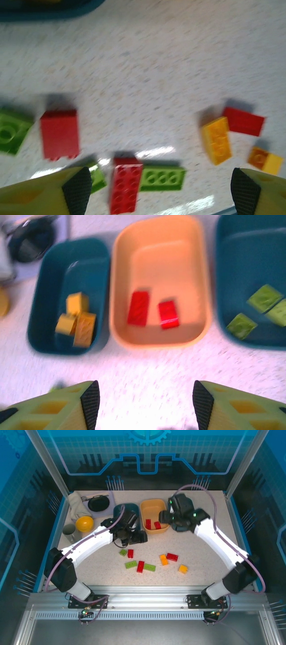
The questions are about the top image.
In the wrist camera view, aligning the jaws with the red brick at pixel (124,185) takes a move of 4.1 centimetres to the left and 10.6 centimetres down.
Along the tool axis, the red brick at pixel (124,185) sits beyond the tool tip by 8.7 centimetres.
